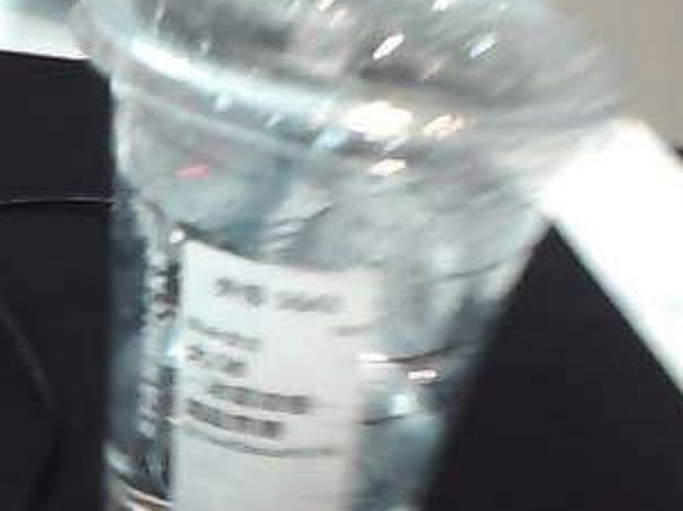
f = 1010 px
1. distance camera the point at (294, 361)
I'd say 16.6 cm.
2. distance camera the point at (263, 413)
I'd say 17.2 cm.
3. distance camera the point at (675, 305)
I'd say 37.4 cm.
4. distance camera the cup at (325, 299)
I'd say 15.8 cm.
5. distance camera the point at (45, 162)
I'd say 37.3 cm.
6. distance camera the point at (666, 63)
I'd say 215.4 cm.
